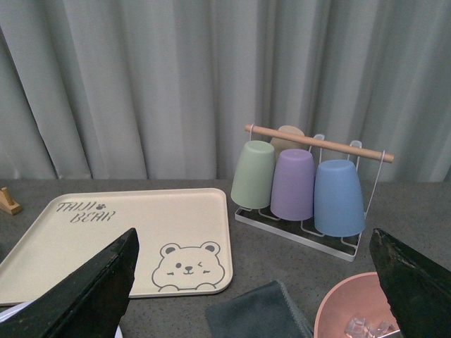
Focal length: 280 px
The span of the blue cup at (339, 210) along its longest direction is twelve centimetres.
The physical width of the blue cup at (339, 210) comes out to seven centimetres.
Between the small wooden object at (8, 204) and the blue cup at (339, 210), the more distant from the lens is the small wooden object.
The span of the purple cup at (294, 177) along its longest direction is twelve centimetres.
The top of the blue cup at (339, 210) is sixteen centimetres above the table.
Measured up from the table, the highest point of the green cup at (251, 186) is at sixteen centimetres.
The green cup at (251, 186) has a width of seven centimetres.
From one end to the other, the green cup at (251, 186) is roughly twelve centimetres.
